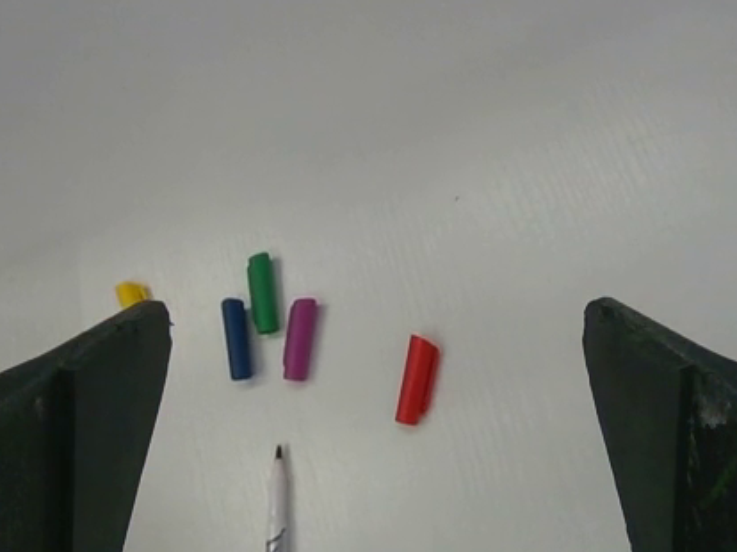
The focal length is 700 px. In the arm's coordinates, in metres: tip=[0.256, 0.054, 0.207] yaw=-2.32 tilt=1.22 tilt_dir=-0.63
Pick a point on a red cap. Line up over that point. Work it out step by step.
Red cap: pixel (422, 364)
Going straight down, the gripper lands at: (506, 396)
Error right in the image ≈ -0.037 m
Error up in the image ≈ 0.016 m
Image right, in the arm's axes = (cos(yaw), sin(yaw)) = (cos(-2.32), sin(-2.32)) = (-0.681, -0.732)
Image up, in the arm's axes = (-sin(yaw), cos(yaw)) = (0.732, -0.681)
Move = error right * image right + error up * image up = -0.037 * (-0.681, -0.732) + 0.016 * (0.732, -0.681) = (0.037, 0.016) m
Goal = tip + move = (0.256, 0.054) + (0.037, 0.016) = (0.293, 0.070) m
Distance to move = sqrt(0.037^2 + 0.016^2) = 0.040 m
Lined up before the move (within 0.02 m)? 0.040 >= 0.02, so no
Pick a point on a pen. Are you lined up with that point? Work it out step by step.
Pen: pixel (280, 488)
Going straight down, the gripper lands at: (506, 396)
Error right in the image ≈ -0.111 m
Error up in the image ≈ -0.041 m
Image right, in the arm's axes = (cos(yaw), sin(yaw)) = (cos(-2.32), sin(-2.32)) = (-0.681, -0.732)
Image up, in the arm's axes = (-sin(yaw), cos(yaw)) = (0.732, -0.681)
Move = error right * image right + error up * image up = -0.111 * (-0.681, -0.732) + (-0.041) * (0.732, -0.681) = (0.046, 0.109) m
Goal = tip + move = (0.256, 0.054) + (0.046, 0.109) = (0.302, 0.163) m
Distance to move = sqrt(0.046^2 + 0.109^2) = 0.118 m
Lined up (within 0.02 m)? 0.118 >= 0.02, so no
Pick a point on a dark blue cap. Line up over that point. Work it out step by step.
Dark blue cap: pixel (235, 324)
Going straight down, the gripper lands at: (506, 396)
Error right in the image ≈ -0.135 m
Error up in the image ≈ 0.040 m
Image right, in the arm's axes = (cos(yaw), sin(yaw)) = (cos(-2.32), sin(-2.32)) = (-0.681, -0.732)
Image up, in the arm's axes = (-sin(yaw), cos(yaw)) = (0.732, -0.681)
Move = error right * image right + error up * image up = -0.135 * (-0.681, -0.732) + 0.040 * (0.732, -0.681) = (0.121, 0.072) m
Goal = tip + move = (0.256, 0.054) + (0.121, 0.072) = (0.377, 0.126) m
Distance to move = sqrt(0.121^2 + 0.072^2) = 0.141 m
Lined up before the move (within 0.02 m)? 0.141 >= 0.02, so no
